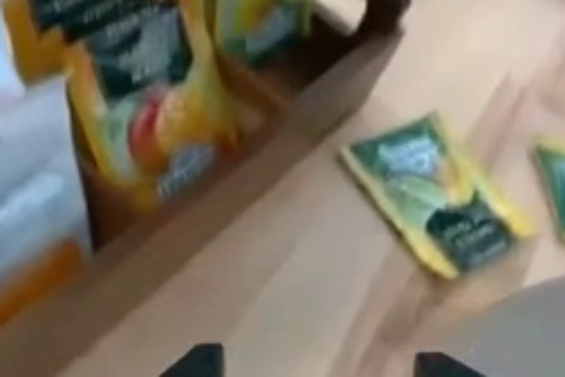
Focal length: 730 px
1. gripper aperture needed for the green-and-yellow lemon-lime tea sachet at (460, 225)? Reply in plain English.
About 7.3 cm.
